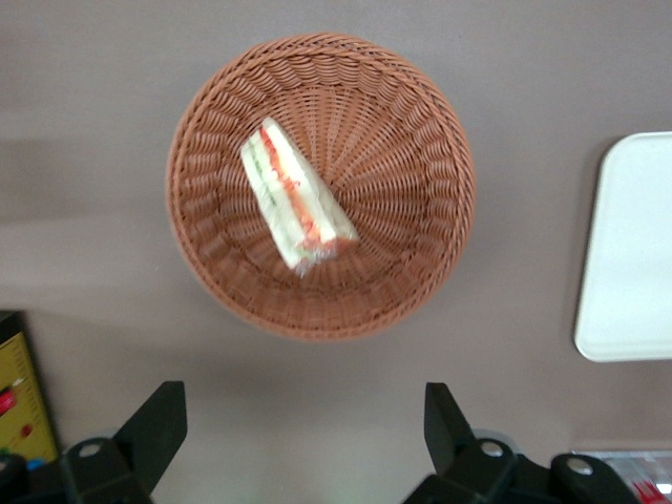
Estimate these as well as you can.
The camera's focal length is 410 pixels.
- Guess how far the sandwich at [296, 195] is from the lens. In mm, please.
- 340 mm
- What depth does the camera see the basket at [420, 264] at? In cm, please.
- 42.7 cm
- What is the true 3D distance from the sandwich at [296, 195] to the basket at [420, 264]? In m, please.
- 0.160 m
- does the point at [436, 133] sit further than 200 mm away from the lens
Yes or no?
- yes
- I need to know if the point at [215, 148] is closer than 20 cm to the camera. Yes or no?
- no
